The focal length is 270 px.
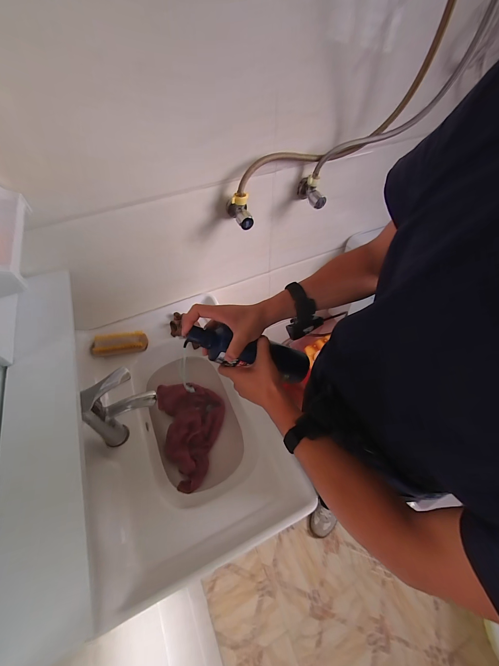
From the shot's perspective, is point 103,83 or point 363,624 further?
point 363,624

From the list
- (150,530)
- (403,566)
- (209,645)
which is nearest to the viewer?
(403,566)

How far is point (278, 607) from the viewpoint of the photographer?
106.4cm

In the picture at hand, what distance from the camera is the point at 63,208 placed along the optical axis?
499mm

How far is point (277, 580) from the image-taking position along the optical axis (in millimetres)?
1125

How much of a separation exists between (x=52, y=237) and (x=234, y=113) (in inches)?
17.13

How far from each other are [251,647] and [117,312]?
1.322 meters

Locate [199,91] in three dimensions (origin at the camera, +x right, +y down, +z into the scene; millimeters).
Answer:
(-91, -436, 479)

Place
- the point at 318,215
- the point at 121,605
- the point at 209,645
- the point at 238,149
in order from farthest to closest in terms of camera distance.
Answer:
the point at 209,645
the point at 318,215
the point at 238,149
the point at 121,605

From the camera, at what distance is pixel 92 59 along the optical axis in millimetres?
392

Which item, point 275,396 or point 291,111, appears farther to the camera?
point 291,111

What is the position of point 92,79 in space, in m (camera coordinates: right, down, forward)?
(-0.243, -0.390, 0.410)

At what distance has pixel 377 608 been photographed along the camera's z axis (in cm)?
105.2

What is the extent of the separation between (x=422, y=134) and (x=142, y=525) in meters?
1.129

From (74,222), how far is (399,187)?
0.572 metres

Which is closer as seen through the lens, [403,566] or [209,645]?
[403,566]

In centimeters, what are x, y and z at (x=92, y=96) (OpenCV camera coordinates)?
(-24.9, -37.5, 42.3)

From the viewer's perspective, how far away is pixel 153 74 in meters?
0.433

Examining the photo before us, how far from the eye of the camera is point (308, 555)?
1164mm

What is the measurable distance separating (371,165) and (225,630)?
5.552ft

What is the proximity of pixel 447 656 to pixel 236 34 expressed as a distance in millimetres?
1927

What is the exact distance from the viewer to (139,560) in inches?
18.21

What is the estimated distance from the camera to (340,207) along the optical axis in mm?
818
